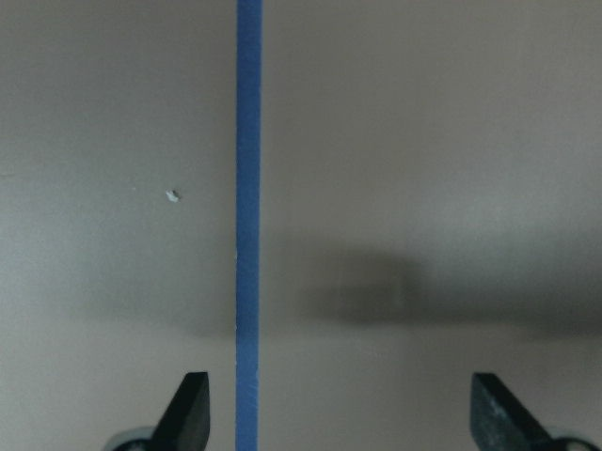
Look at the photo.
Q: Along the viewing direction, how far away is the point at column 13, row 22?
A: about 7.0 inches
Q: Less than 4 inches between the lens and the point at column 483, row 378? Answer yes or no.
A: no
Q: please estimate depth for the point at column 232, row 50
A: about 6.9 inches
Q: In this picture, how far from the camera is the point at column 280, row 316?
A: about 7.5 inches
Q: Estimate depth: the point at column 108, row 172.
A: about 7.3 inches
Q: How far away from the viewer does the point at column 148, row 179 sit?
A: about 7.2 inches
Q: Give me the range from the camera to the point at column 314, row 101.
A: about 6.9 inches
Q: Not the pixel distance, the real one: how far is the point at column 13, row 22 from the point at column 108, row 172?
A: about 2.8 inches
